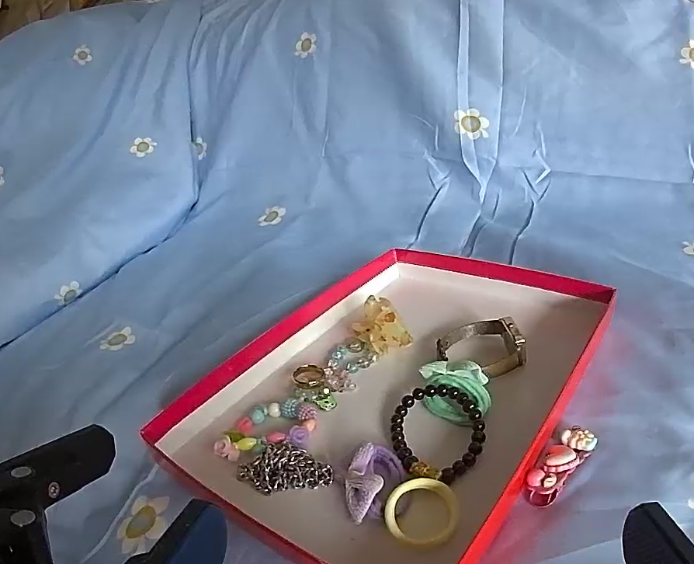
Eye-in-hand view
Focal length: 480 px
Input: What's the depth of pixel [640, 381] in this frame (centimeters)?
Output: About 25.9 cm from the camera.
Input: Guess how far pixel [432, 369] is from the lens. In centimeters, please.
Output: 29.2 cm or so.
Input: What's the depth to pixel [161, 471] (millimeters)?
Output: It's 283 mm away.
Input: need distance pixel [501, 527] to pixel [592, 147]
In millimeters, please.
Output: About 490 mm, straight-line.
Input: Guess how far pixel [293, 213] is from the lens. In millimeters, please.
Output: 716 mm or so.
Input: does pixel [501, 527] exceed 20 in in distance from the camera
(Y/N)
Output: N.
